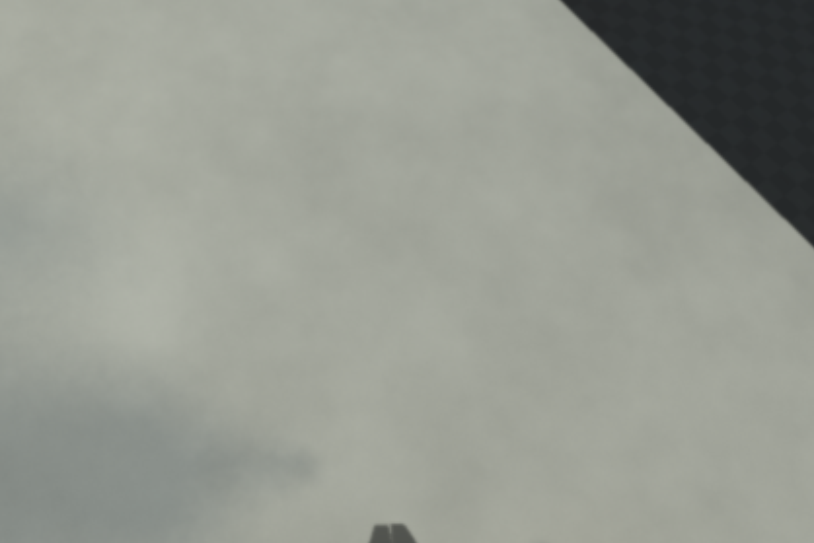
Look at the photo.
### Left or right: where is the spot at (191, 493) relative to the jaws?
The spot at (191, 493) lies to the gripper's left.

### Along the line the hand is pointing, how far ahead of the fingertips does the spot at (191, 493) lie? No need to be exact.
The fingertips would draw level with the spot at (191, 493) after a forward move of 3 cm.

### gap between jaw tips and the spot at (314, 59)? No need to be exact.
The Euclidean distance from the gripper fingertips to the spot at (314, 59) is 22 cm.

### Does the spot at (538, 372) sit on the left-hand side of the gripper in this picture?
No.

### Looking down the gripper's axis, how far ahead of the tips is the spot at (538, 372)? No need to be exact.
Ignoring sideways offset, the spot at (538, 372) is ahead of the fingertips along the approach axis by 6 cm.

